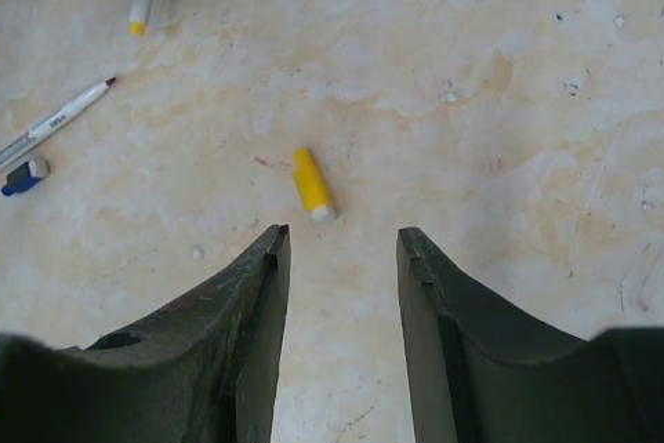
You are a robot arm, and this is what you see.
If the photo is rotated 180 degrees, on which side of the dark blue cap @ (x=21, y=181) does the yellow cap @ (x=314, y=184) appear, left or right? left
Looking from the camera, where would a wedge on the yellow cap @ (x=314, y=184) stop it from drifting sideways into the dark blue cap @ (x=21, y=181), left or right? left
